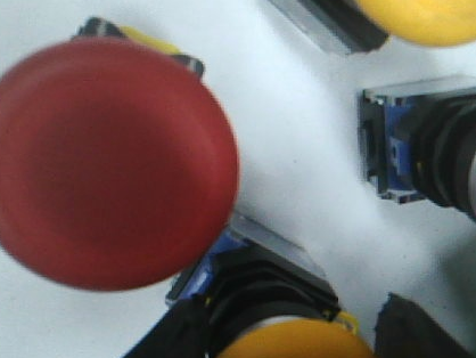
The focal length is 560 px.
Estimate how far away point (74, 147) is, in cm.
7.9
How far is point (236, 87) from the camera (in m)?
0.159
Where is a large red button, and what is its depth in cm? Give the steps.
Position in the image: (104, 151)
Endpoints: (103, 39), (103, 289)
Size in the image = 289 − 39 = 250 px
True size ≈ 3.7 cm
Depth = focal length × true size ÷ size in the image = 560 × 3.7 ÷ 250 = 8.3 cm
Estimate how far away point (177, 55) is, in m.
0.117
